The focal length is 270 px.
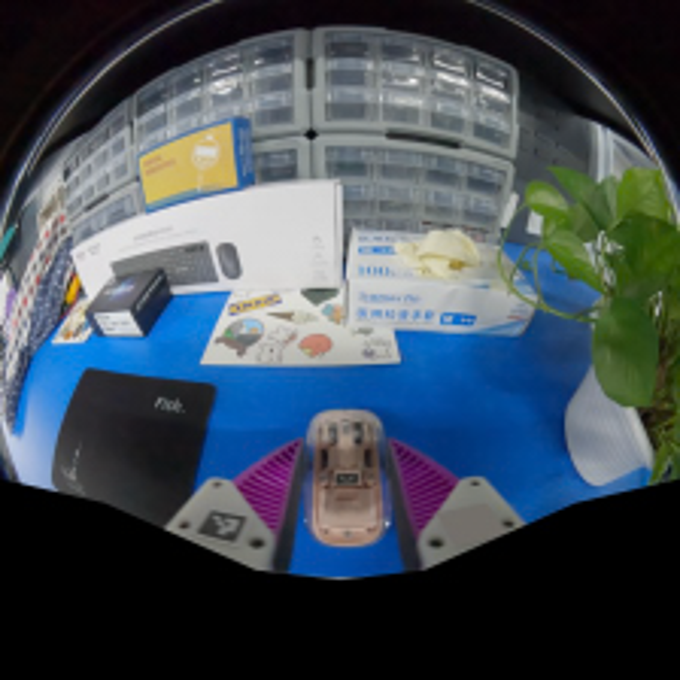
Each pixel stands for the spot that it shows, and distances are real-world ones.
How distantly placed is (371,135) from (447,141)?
0.101 metres

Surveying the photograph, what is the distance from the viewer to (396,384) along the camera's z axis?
9.50 inches

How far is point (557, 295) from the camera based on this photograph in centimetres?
35.0

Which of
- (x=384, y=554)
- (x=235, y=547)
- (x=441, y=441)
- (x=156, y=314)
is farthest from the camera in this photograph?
(x=156, y=314)

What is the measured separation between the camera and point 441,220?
34.0 centimetres

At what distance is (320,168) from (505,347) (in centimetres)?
31.8

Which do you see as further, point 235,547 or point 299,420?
point 299,420

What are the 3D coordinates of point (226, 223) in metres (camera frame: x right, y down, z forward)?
(-0.138, -0.140, 0.278)

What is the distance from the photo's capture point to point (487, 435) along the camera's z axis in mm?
196

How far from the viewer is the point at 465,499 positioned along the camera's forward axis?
0.082m

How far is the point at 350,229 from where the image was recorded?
1.172 ft

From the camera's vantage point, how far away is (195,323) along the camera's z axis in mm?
310

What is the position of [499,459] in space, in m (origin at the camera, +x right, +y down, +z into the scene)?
(0.134, 0.102, 0.178)

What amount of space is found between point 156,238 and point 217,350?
196mm

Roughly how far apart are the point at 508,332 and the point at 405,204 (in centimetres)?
21.8

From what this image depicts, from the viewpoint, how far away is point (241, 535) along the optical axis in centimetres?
6.5

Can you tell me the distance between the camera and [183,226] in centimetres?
27.6

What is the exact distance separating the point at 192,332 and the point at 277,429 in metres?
0.180

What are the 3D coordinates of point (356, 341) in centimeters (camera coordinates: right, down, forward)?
(1.7, 0.2, 28.0)

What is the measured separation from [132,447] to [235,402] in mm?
126

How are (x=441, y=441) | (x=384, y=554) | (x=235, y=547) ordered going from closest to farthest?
(x=235, y=547), (x=384, y=554), (x=441, y=441)

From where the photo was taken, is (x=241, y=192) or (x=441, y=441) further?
(x=241, y=192)

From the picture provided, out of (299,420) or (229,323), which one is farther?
(229,323)
